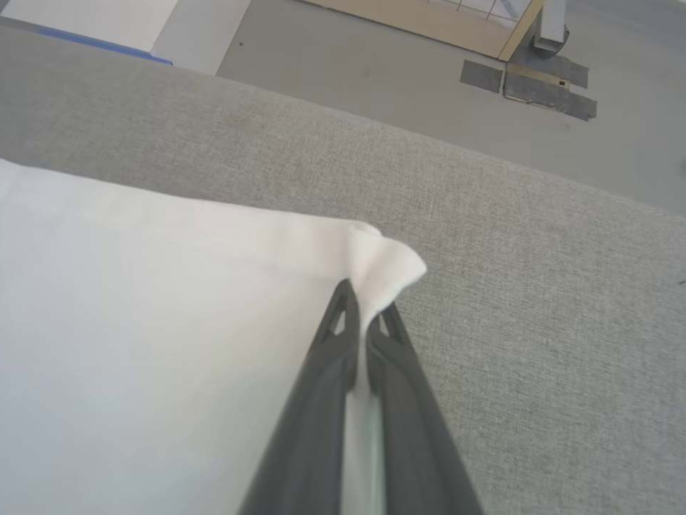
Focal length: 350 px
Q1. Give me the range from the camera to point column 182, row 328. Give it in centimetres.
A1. Close to 14.3 cm.

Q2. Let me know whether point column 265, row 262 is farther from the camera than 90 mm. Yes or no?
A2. Yes

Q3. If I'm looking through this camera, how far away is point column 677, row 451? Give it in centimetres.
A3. About 14.4 cm from the camera.

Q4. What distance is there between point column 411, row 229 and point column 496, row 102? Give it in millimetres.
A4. I'd say 553 mm.

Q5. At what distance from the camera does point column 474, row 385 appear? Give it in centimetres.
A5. About 14.5 cm from the camera.

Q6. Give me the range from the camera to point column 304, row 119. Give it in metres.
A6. Looks like 0.188 m.

